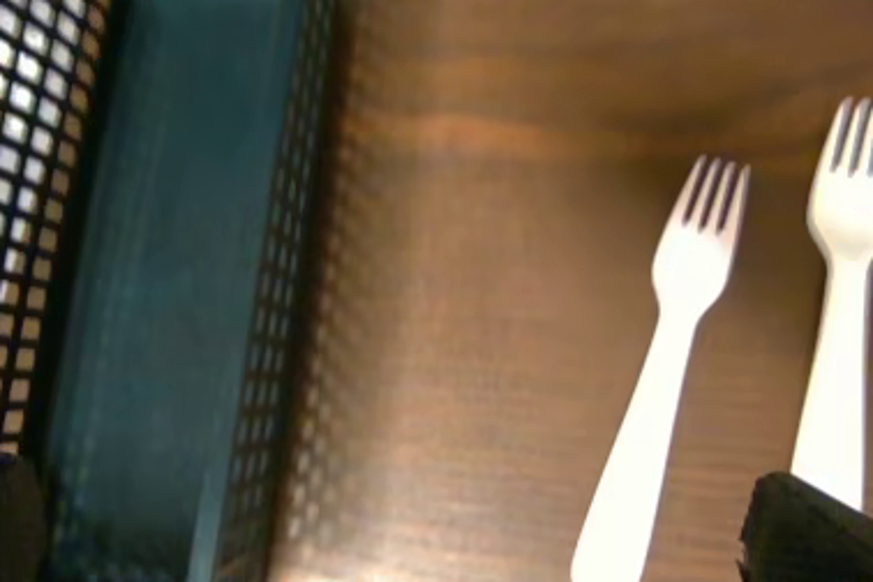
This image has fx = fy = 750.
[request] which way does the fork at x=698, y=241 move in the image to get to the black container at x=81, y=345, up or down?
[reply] down
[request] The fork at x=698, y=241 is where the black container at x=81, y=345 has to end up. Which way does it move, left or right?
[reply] right
